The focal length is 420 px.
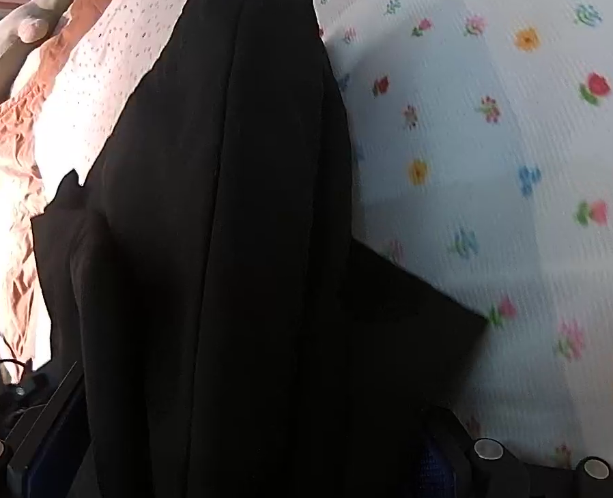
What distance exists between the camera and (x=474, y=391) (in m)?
0.103

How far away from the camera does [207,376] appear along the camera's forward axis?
0.082 meters

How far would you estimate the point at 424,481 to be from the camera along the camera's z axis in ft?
0.285

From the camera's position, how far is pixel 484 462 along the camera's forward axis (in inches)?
2.97

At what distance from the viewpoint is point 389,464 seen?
100mm

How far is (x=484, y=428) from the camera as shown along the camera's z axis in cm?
9.9

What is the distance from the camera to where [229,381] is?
0.272 ft

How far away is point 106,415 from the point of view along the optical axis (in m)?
0.082

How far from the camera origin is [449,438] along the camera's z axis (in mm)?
86
